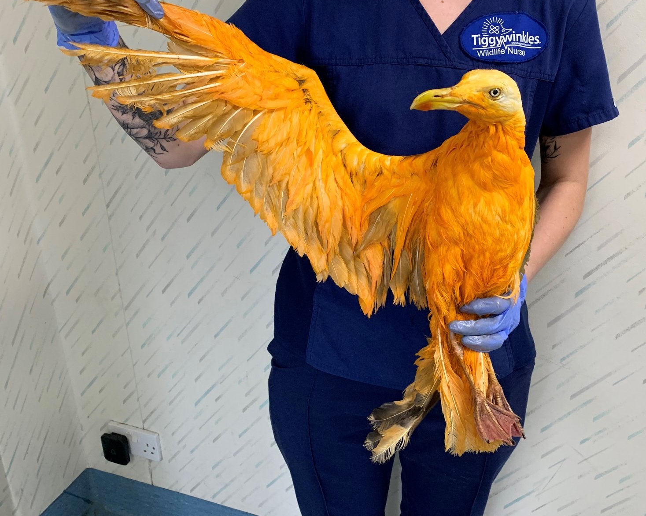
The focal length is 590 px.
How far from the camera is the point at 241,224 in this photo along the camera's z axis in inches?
50.6

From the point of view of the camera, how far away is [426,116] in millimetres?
877

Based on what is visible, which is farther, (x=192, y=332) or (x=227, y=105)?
(x=192, y=332)

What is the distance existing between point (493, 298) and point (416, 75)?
1.12 feet

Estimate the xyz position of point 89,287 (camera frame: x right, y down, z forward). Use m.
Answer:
(-0.60, 0.08, 1.51)

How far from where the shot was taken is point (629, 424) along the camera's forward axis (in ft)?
4.02

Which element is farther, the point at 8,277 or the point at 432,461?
the point at 8,277

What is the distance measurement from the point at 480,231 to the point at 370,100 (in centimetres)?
28

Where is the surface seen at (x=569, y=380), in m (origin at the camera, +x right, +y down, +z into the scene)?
(0.51, 0.25, 1.23)

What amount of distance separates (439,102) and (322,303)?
1.38 feet

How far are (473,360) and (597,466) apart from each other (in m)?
0.67

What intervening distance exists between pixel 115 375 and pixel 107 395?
8cm

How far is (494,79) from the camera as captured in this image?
640mm

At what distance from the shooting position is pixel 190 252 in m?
1.37

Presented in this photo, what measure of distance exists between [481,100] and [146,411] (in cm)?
133

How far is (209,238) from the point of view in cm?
133

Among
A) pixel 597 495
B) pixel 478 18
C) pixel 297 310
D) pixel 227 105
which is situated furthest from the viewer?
pixel 597 495

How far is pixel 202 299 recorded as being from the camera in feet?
4.66

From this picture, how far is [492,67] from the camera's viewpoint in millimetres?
847

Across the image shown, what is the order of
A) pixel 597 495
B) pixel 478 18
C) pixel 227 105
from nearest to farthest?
1. pixel 227 105
2. pixel 478 18
3. pixel 597 495

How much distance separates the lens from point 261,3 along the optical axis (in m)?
0.90

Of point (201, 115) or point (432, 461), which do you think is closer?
point (201, 115)

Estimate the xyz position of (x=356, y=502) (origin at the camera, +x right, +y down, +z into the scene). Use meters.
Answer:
(0.06, 0.45, 1.11)
